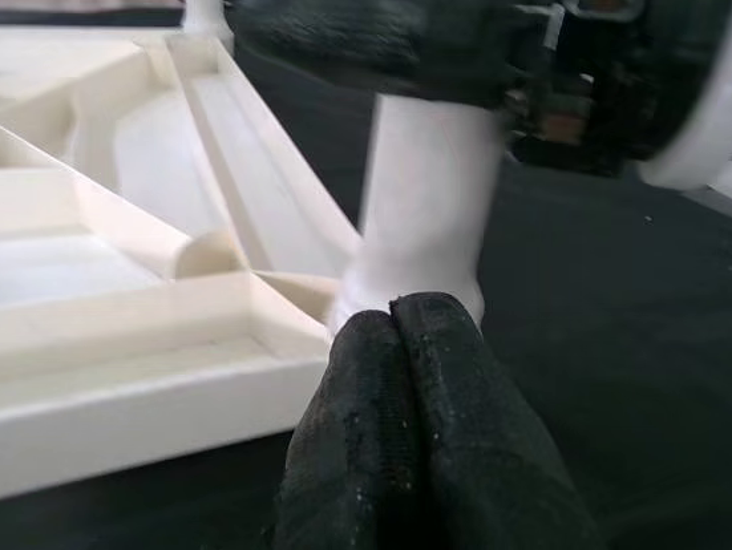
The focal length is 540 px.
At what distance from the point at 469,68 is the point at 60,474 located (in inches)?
6.12

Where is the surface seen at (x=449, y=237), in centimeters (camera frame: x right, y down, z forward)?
(2.4, -1.1, 15.8)

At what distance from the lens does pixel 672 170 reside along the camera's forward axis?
0.375 ft

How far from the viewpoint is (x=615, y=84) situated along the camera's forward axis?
0.110 meters

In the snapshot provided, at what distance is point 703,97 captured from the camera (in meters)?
0.104

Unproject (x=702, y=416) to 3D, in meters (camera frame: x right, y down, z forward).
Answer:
(0.137, 0.058, 0.224)

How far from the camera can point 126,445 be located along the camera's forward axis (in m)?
0.160

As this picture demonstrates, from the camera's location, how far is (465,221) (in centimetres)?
15.6

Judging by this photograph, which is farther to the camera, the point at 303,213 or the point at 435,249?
the point at 303,213

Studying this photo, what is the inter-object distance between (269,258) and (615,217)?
0.246m

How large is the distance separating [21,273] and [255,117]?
0.612 feet

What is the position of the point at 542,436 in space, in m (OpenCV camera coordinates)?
(0.020, 0.019, 0.063)

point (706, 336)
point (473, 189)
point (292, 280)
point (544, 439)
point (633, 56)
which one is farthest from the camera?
point (706, 336)

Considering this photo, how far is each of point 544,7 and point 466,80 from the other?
0.020 metres

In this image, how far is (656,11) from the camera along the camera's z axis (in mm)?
102

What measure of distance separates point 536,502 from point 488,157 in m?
0.104

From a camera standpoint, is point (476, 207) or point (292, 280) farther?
point (292, 280)

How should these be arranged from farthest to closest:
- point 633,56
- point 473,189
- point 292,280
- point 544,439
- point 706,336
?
point 706,336
point 292,280
point 473,189
point 633,56
point 544,439

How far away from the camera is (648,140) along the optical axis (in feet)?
0.371

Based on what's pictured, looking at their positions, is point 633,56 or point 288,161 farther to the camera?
point 288,161

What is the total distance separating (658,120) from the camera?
4.34 inches

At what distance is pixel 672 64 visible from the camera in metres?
0.104

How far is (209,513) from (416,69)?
0.137 meters
